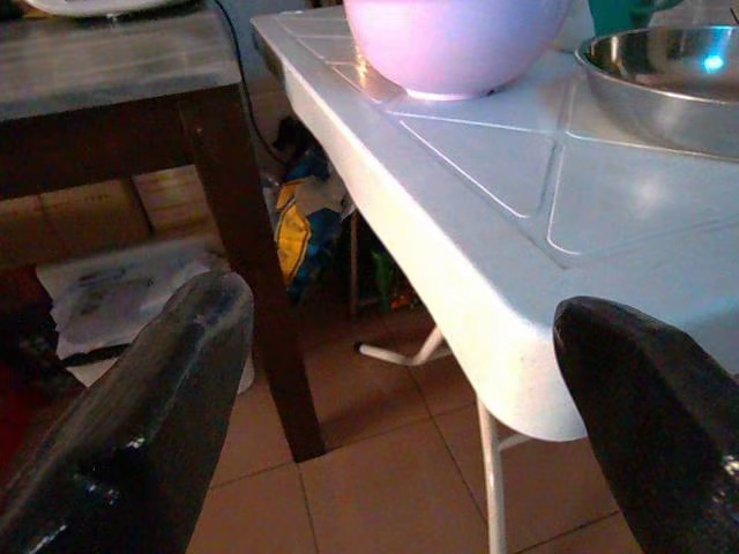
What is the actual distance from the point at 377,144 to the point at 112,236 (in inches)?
36.17

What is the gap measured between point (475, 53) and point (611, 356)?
0.771 ft

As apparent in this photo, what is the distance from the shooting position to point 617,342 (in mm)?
80

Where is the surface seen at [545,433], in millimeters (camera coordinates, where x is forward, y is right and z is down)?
(153, 56, 52)

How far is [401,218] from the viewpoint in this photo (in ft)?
0.692

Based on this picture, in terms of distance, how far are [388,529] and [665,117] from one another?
775 mm

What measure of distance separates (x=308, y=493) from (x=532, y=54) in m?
0.802

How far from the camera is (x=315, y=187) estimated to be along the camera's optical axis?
87.4 cm

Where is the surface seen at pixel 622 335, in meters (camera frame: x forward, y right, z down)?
(0.079, 0.042, 0.010)

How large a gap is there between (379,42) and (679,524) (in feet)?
0.917

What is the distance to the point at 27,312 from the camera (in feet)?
3.364

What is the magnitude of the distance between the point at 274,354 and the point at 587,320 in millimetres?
654

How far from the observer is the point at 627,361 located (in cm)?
7.6

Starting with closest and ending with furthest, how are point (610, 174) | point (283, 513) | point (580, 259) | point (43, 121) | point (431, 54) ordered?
point (580, 259)
point (610, 174)
point (431, 54)
point (43, 121)
point (283, 513)

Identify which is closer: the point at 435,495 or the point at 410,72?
the point at 410,72

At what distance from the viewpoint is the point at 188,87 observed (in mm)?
443

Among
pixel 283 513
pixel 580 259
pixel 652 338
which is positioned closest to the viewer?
pixel 652 338

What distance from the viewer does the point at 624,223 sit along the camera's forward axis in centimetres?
17.0

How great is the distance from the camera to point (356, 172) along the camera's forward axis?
0.891ft

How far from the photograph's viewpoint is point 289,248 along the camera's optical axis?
90.4cm

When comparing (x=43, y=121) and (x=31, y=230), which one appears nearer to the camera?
(x=43, y=121)

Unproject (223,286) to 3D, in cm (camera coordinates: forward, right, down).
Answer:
(9.0, -2.9, 0.3)
